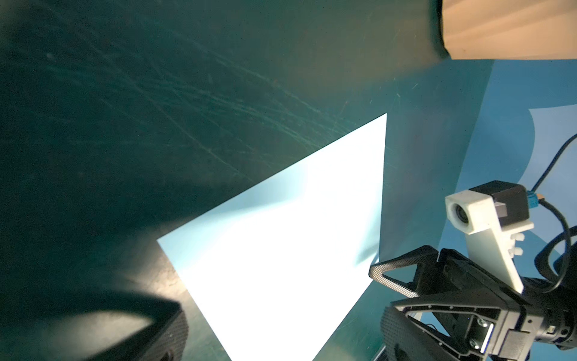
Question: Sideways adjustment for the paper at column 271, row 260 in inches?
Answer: 0.3 in left

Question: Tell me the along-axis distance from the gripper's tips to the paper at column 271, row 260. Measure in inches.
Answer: 1.3 in

